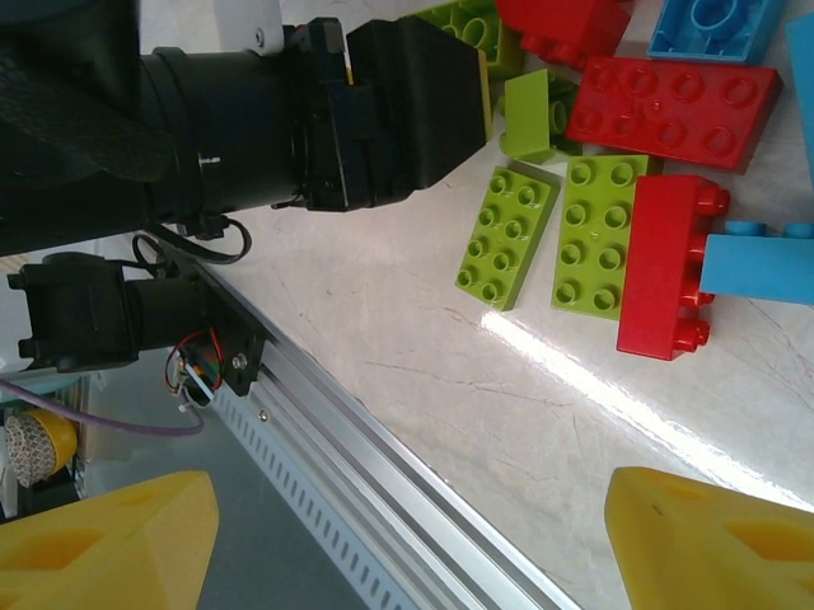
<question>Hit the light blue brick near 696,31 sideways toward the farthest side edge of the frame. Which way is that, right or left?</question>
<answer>left</answer>
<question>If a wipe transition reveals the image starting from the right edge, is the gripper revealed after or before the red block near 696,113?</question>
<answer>after</answer>
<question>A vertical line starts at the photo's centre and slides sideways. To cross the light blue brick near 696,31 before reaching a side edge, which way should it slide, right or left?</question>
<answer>right</answer>
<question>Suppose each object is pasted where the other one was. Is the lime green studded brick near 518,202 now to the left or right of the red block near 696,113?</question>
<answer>right</answer>
